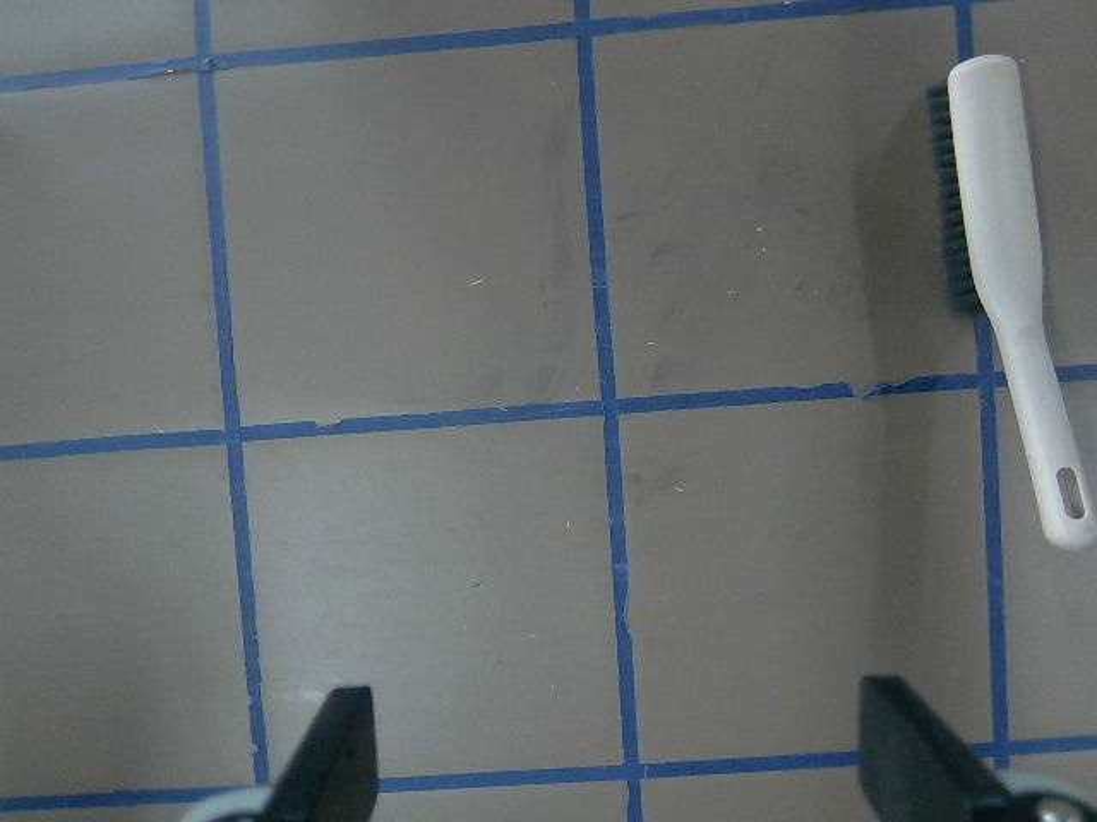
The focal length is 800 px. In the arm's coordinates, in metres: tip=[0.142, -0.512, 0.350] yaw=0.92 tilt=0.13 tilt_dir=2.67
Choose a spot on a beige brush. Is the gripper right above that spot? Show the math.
Beige brush: pixel (1005, 259)
Going straight down, the gripper lands at: (589, 515)
Error right in the picture: about 0.235 m
Error up in the picture: about 0.146 m
Picture right, in the arm's axes = (cos(yaw), sin(yaw)) = (cos(0.92), sin(0.92)) = (0.606, 0.796)
Picture up, in the arm's axes = (-sin(yaw), cos(yaw)) = (-0.796, 0.606)
Move = error right * picture right + error up * picture up = 0.235 * (0.606, 0.796) + 0.146 * (-0.796, 0.606) = (0.026, 0.276) m
Goal = tip + move = (0.142, -0.512) + (0.026, 0.276) = (0.168, -0.236) m
Distance to move = sqrt(0.026^2 + 0.276^2) = 0.277 m
Lined up (within 0.02 m)? 0.277 >= 0.02, so no
